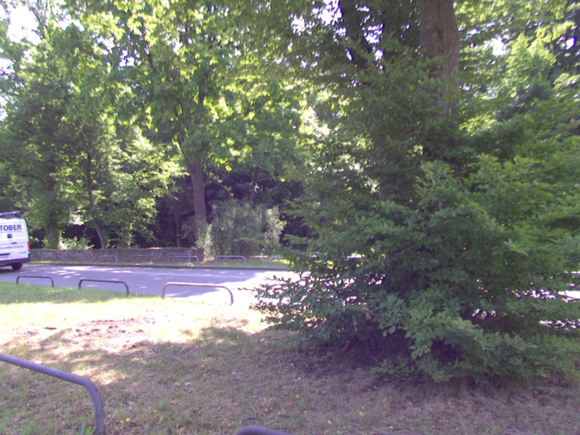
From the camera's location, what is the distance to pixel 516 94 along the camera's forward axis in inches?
179

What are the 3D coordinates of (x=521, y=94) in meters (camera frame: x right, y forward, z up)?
(1.92, 4.56, 1.00)

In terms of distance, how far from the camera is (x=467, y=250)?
4.22 meters

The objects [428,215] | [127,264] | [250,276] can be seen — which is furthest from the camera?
[127,264]

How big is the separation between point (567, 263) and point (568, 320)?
49 centimetres

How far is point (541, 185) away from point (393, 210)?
4.00 feet

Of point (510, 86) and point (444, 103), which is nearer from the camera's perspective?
point (444, 103)

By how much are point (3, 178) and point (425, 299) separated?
40.9 meters

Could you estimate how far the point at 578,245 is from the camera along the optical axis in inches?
173

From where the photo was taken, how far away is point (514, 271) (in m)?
4.04

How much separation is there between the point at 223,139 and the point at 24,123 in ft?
41.2

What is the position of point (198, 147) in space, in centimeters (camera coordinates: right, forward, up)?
(-441, 2364, 325)

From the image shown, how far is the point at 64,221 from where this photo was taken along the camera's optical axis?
3157 centimetres

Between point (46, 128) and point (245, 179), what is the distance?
23.2 metres

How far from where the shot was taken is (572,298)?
13.6 ft

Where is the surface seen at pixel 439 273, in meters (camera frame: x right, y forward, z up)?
(1.19, 4.25, -0.44)

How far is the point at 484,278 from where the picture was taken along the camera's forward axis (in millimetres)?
4216

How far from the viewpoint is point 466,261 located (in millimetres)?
4210

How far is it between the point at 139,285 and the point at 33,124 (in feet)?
82.7

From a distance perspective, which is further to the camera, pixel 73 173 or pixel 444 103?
pixel 73 173

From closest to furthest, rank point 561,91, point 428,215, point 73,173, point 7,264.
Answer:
1. point 561,91
2. point 428,215
3. point 7,264
4. point 73,173

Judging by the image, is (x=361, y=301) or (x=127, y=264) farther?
(x=127, y=264)

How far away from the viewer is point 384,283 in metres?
5.00
